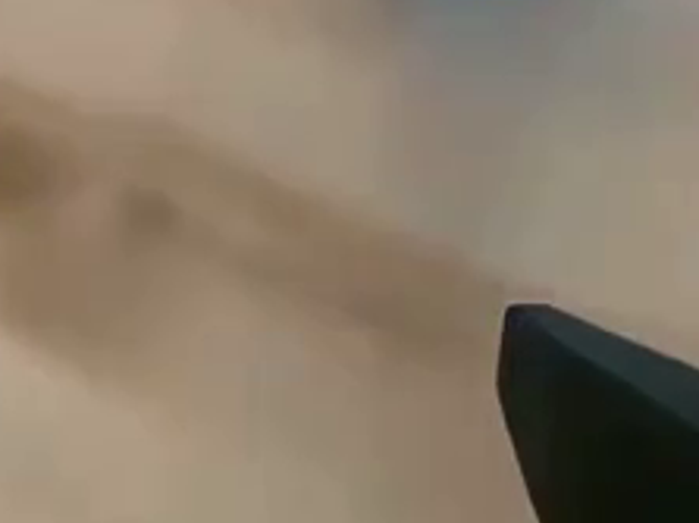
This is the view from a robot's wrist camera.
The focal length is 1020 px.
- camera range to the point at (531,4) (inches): 8
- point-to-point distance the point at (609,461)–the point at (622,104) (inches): 5
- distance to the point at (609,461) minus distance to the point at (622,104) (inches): -4
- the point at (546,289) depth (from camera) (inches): 8
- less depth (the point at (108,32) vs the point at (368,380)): point at (368,380)
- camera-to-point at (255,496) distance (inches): 8
